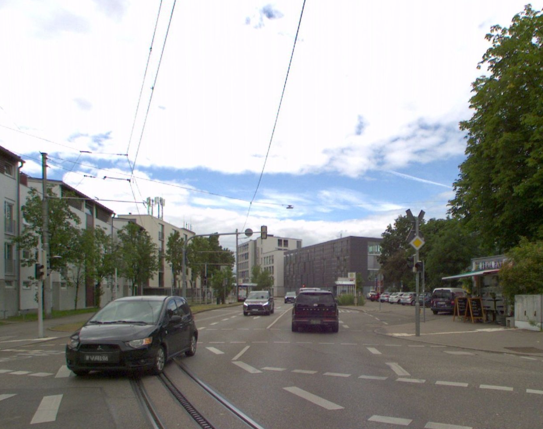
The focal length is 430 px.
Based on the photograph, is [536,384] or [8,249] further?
[8,249]

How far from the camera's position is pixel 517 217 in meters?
21.4

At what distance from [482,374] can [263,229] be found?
25243 millimetres

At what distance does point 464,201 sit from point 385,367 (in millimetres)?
23418

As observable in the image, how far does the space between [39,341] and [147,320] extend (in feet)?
30.8

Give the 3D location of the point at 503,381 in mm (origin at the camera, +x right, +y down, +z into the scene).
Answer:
(4021, 2812, 6664)

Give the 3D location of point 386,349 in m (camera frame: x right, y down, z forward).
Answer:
(3.31, 3.78, 11.49)

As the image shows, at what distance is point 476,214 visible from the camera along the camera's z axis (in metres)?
25.3

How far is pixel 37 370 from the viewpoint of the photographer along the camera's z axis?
8938mm

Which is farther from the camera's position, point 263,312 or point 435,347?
point 263,312

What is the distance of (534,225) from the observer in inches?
830

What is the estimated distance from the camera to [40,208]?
101 feet

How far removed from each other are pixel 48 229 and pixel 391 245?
149ft

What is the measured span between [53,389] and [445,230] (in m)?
46.9

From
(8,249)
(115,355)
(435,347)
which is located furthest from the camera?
(8,249)

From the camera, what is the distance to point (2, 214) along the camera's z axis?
3018cm

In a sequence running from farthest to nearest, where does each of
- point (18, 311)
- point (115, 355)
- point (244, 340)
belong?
point (18, 311) → point (244, 340) → point (115, 355)

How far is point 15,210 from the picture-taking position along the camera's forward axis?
104 feet

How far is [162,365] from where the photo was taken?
839 centimetres

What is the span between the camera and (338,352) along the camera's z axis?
1050cm

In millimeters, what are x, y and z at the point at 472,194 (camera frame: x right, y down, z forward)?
(11870, -1125, 24511)

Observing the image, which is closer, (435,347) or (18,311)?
(435,347)

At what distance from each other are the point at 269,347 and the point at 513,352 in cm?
688
